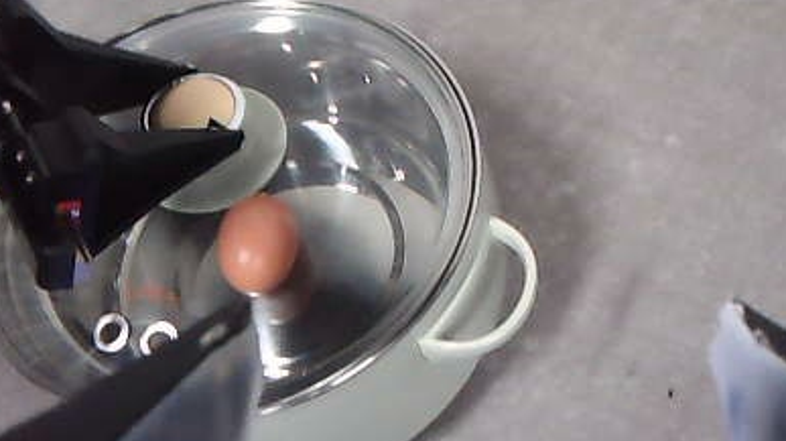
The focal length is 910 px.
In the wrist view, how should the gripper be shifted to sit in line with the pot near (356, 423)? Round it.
0.06m left / 0.20m down
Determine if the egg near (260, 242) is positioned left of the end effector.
yes
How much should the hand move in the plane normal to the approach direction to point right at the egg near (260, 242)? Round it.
0.12m left / 0.15m down
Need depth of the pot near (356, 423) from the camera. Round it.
roughly 0.43m
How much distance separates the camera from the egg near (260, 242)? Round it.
roughly 0.48m
